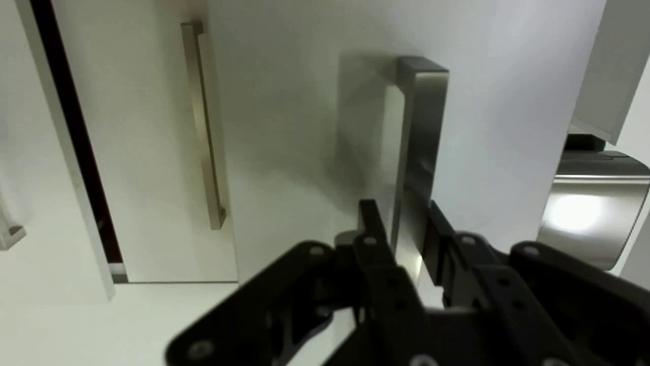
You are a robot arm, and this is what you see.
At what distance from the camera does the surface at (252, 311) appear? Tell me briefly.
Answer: Around 9.3cm.
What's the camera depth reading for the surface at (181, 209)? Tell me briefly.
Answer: Around 48.4cm.
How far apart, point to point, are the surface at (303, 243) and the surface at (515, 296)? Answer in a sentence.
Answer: It's about 6.3cm.
